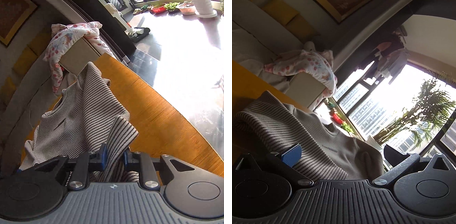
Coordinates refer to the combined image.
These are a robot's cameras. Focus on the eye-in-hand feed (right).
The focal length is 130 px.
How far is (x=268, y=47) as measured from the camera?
1.033m

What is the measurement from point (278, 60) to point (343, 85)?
3.511 m

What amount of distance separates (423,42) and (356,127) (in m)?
2.500

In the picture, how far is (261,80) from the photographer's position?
31.3 cm

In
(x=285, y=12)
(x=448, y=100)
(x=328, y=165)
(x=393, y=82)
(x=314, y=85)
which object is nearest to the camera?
(x=328, y=165)

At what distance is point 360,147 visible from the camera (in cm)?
42.2

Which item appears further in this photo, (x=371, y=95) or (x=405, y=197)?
(x=371, y=95)

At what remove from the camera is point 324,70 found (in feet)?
2.665

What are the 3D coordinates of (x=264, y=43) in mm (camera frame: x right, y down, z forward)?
(-809, -704, 1007)

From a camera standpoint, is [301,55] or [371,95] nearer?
[301,55]

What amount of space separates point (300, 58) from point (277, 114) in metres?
0.638

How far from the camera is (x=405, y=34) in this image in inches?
83.23

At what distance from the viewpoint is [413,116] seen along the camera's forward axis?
1.949 meters

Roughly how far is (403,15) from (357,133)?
7.953ft

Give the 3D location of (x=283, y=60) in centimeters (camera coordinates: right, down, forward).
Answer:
(-38.3, -32.8, 71.5)

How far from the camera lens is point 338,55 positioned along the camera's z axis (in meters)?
1.144

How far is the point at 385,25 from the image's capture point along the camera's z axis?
4.359ft

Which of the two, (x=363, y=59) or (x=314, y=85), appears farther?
(x=363, y=59)

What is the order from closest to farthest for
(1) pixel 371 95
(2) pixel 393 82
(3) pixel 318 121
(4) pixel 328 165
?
(4) pixel 328 165 < (3) pixel 318 121 < (2) pixel 393 82 < (1) pixel 371 95

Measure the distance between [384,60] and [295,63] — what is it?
1992 mm

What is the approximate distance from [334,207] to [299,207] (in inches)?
0.56

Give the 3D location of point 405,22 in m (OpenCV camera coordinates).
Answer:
(1.231, -1.801, 1.909)

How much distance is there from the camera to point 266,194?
4.4 centimetres
